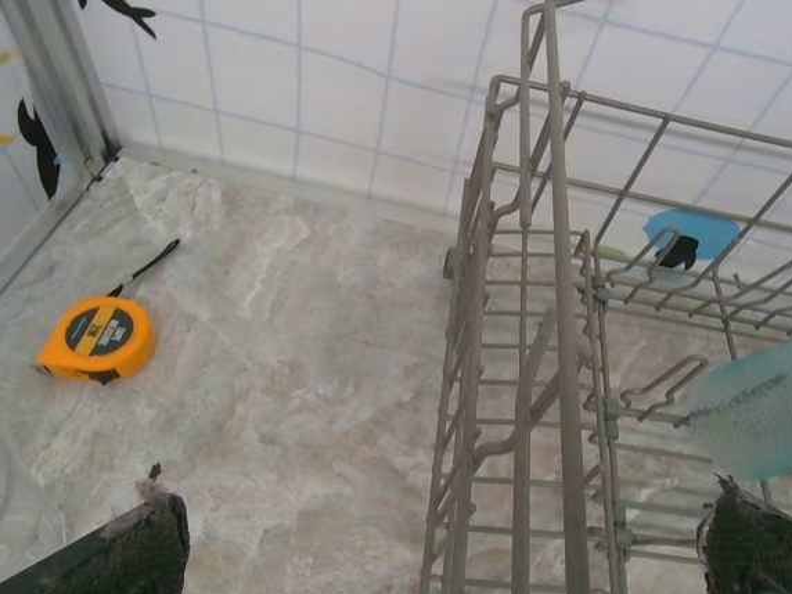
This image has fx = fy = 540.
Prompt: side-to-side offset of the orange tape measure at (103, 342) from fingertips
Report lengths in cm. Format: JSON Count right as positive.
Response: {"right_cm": -22.5}

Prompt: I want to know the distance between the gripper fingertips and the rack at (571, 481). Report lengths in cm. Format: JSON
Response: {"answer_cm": 3.9}

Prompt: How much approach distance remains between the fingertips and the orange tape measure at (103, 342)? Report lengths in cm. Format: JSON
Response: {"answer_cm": 24.2}

